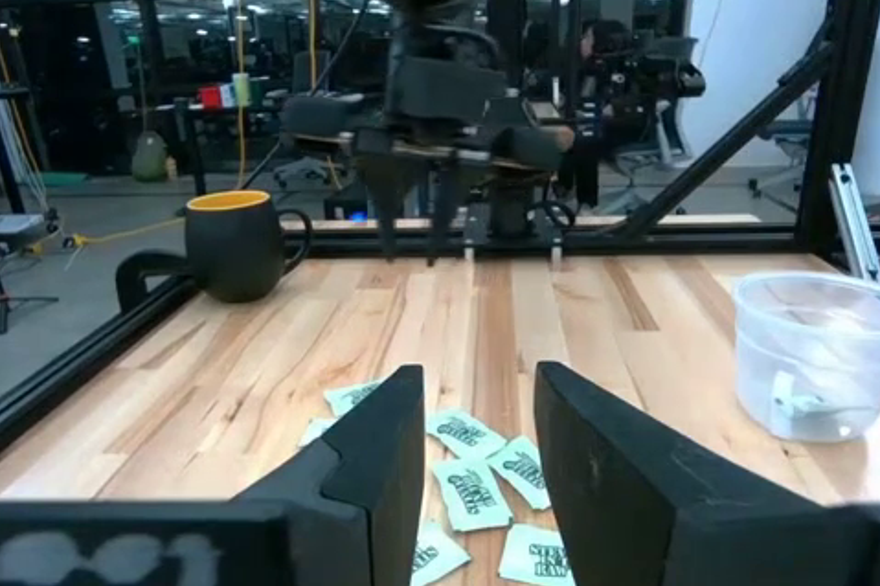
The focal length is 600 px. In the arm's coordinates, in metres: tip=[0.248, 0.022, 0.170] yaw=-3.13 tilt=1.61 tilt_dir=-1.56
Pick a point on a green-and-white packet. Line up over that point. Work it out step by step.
Green-and-white packet: pixel (513, 462)
Where the gripper would land: below the image
Gap right in the image ≈ 0.034 m
Gap up in the image ≈ 0.225 m
Image right, in the arm's axes = (cos(yaw), sin(yaw)) = (cos(-3.13), sin(-3.13)) = (-1.000, -0.012)
Image up, in the arm's axes = (-sin(yaw), cos(yaw)) = (0.012, -1.000)
Move = gap right * image right + gap up * image up = 0.034 * (-1.000, -0.012) + 0.225 * (0.012, -1.000) = (-0.031, -0.225) m
Target = tip + move = (0.248, 0.022) + (-0.031, -0.225) = (0.217, -0.203) m
Length of the move = sqrt((-0.031)^2 + (-0.225)^2) = 0.227 m
Already lined up (within 0.02 m)? 0.227 >= 0.02, so no
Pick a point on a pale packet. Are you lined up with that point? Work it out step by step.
Pale packet: pixel (473, 498)
Where the gripper would land: below the image
Gap right in the image ≈ 0.006 m
Gap up in the image ≈ 0.192 m
Image right, in the arm's axes = (cos(yaw), sin(yaw)) = (cos(-3.13), sin(-3.13)) = (-1.000, -0.012)
Image up, in the arm's axes = (-sin(yaw), cos(yaw)) = (0.012, -1.000)
Move = gap right * image right + gap up * image up = 0.006 * (-1.000, -0.012) + 0.192 * (0.012, -1.000) = (-0.004, -0.192) m
Target = tip + move = (0.248, 0.022) + (-0.004, -0.192) = (0.244, -0.170) m
Length of the move = sqrt((-0.004)^2 + (-0.192)^2) = 0.192 m
Lined up (within 0.02 m)? 0.192 >= 0.02, so no
